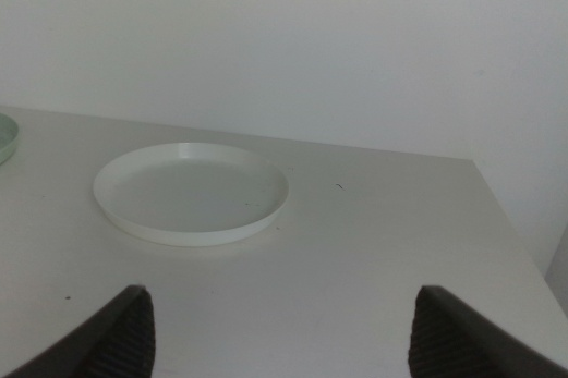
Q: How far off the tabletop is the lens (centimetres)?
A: 24.9
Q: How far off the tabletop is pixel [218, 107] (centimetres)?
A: 3.1
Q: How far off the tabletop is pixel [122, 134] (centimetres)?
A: 0.0
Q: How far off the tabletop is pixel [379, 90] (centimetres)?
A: 7.7
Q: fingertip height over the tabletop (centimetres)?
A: 16.6
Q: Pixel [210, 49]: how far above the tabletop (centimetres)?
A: 10.4
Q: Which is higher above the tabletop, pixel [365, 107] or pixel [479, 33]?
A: pixel [479, 33]
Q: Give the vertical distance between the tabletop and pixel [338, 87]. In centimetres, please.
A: 7.5
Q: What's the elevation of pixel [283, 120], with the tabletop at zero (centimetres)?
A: 2.3
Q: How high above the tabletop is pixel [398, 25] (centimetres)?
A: 15.7
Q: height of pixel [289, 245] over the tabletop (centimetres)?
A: 0.0
